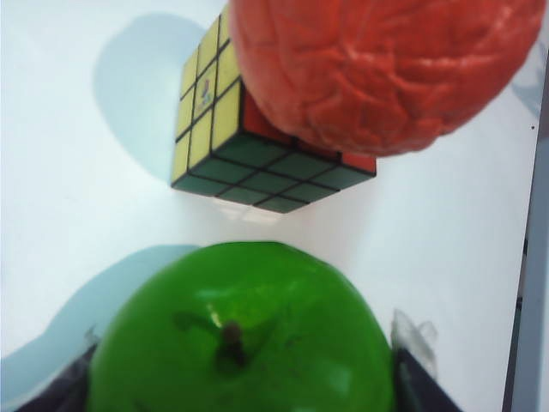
Would moving the red fruit @ (376, 77) a bit to the right, as the camera sees it, bring it sideways closer to the apple? Return JSON.

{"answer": "no"}

Quick one: tapping the red fruit @ (376, 77) to move it farther from the apple. left or right side, as seen in the image? Return JSON.

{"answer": "left"}

Suppose the lens is sharp at the distance of the red fruit @ (376, 77). Is the cube @ (232, 156) blurry from being in front of the focus or behind the focus? Return JSON.

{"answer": "behind the focus"}

